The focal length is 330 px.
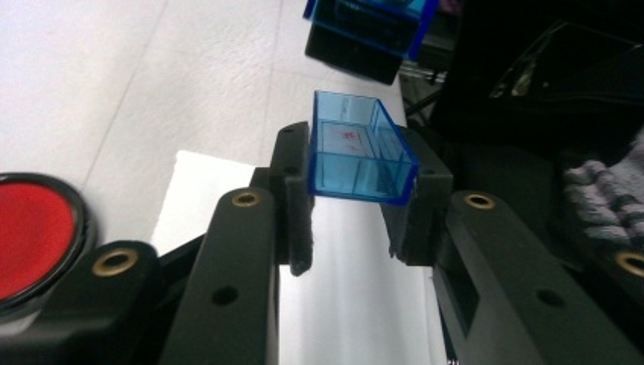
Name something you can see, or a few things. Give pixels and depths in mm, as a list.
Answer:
- blue cap (359,157): 84 mm

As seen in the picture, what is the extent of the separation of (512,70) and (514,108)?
88 millimetres

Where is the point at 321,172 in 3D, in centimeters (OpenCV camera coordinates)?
(0.0, -0.3, 8.7)

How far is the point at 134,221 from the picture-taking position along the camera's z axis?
0.173 meters

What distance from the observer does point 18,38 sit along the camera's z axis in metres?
0.217

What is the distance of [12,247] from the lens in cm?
14.4

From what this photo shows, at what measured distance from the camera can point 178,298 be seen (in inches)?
2.61

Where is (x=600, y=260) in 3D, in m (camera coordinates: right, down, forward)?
(0.055, 0.015, 0.065)

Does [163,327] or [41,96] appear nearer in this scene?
[163,327]

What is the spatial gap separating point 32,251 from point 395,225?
15.8 centimetres

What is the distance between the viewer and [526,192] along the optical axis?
26.6cm

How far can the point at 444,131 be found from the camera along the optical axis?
0.441 m

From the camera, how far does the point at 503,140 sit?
14.60 inches

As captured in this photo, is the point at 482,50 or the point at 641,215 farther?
the point at 482,50

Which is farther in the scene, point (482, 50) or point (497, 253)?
point (482, 50)

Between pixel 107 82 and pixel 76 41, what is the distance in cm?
4.4

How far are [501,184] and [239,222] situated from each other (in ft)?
0.859

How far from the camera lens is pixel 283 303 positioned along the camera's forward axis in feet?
0.553
